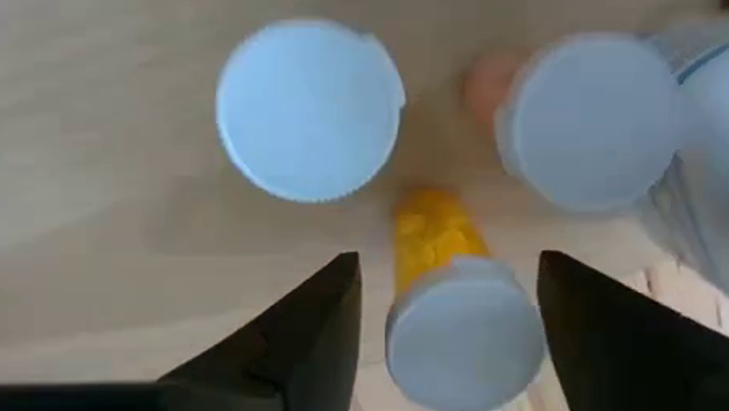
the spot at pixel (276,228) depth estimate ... 0.140 m
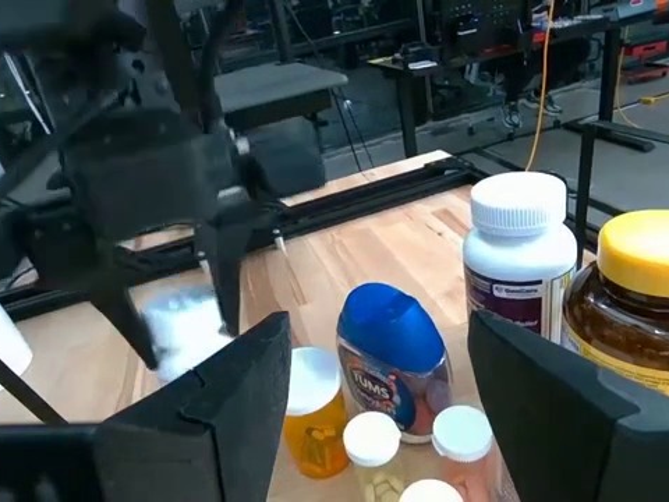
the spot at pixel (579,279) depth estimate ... 0.206 m
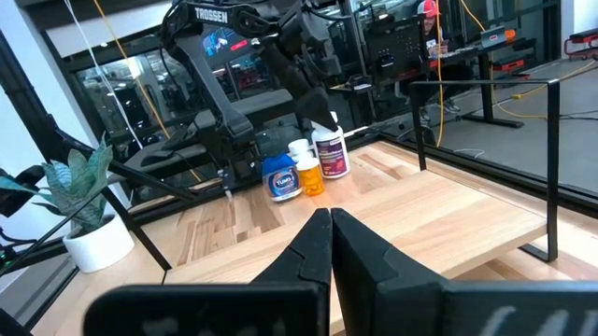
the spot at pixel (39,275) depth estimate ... 0.586 m
